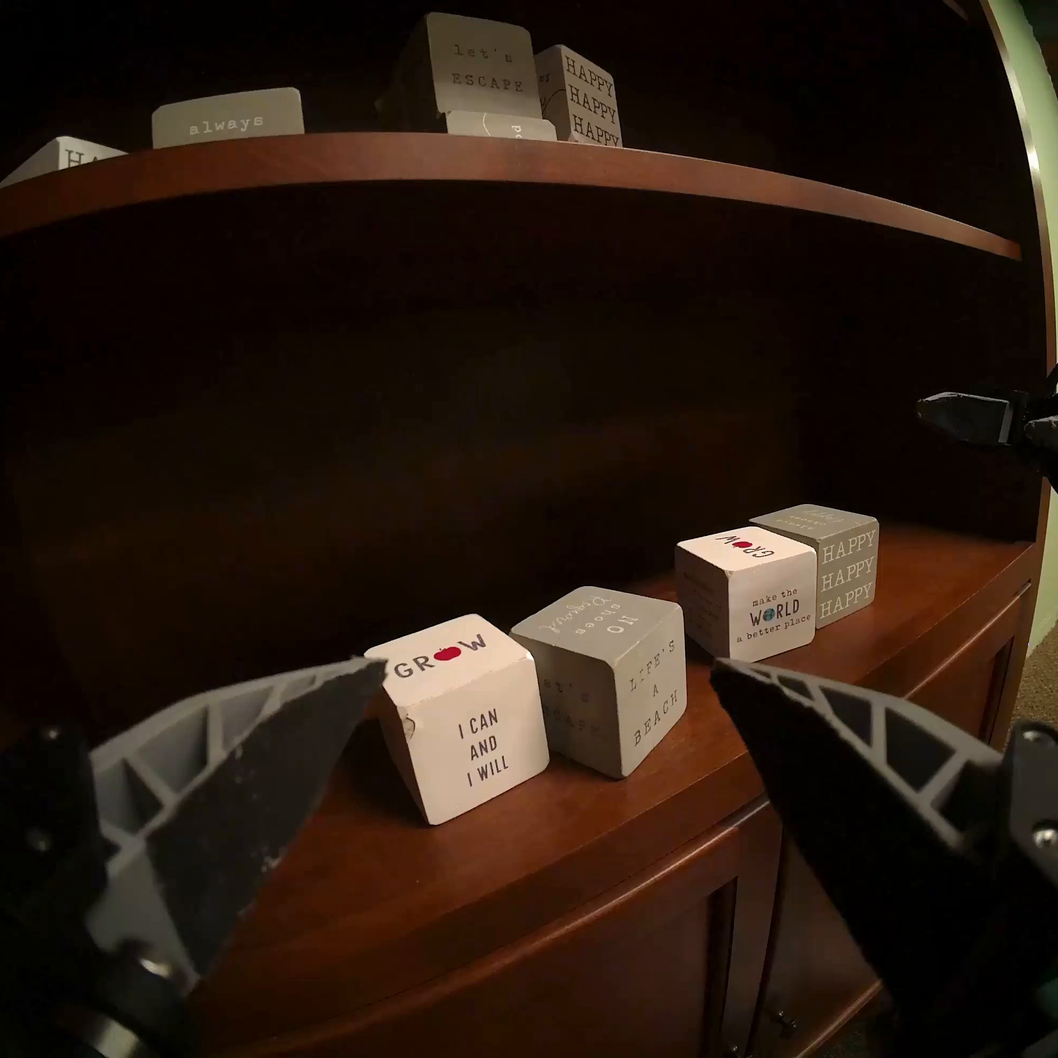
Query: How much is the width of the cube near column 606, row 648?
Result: ~9.0 cm
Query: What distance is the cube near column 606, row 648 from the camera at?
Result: ~27.0 cm
